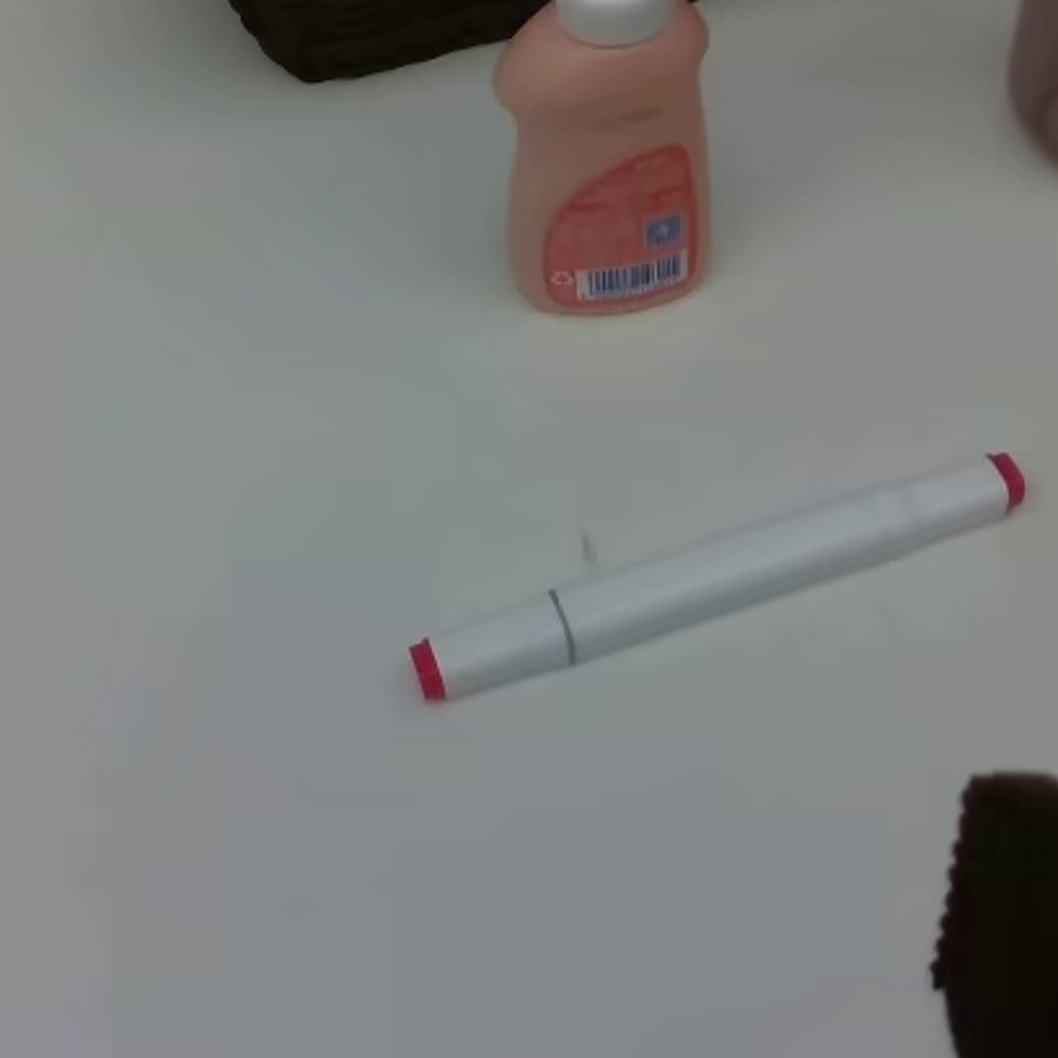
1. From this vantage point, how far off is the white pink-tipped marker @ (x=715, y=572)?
383 mm
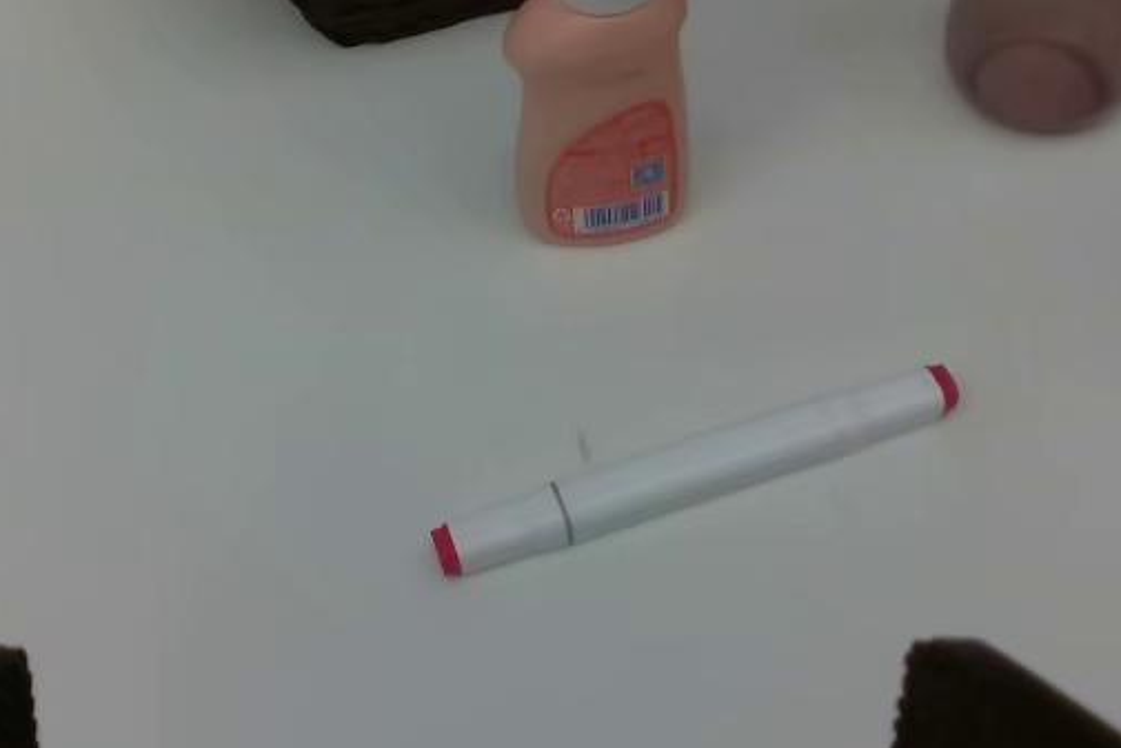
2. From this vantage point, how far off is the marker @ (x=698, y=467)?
383 mm
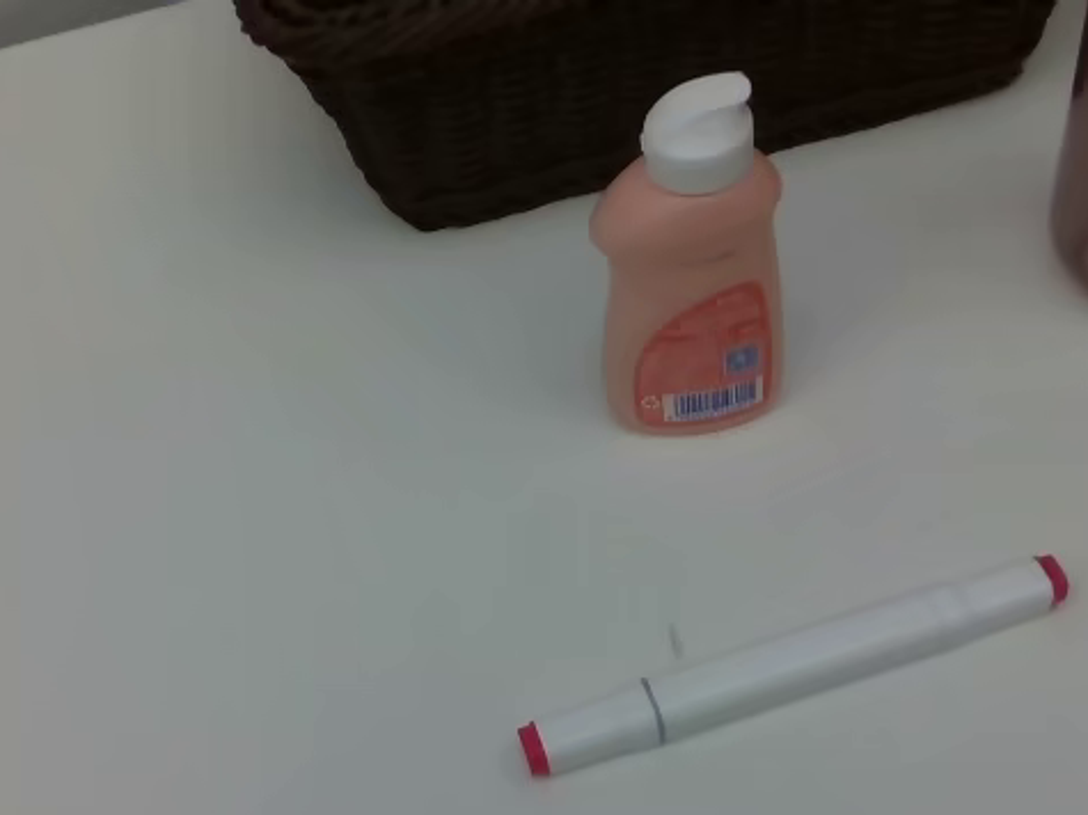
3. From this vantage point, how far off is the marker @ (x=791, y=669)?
381 mm
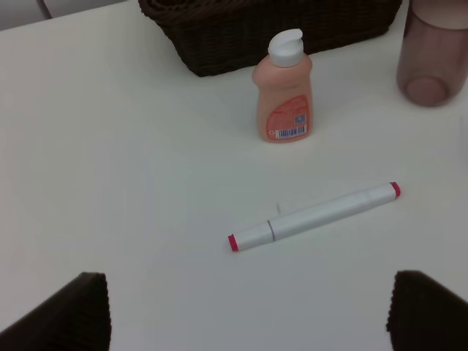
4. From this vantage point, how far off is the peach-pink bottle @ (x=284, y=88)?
389 mm
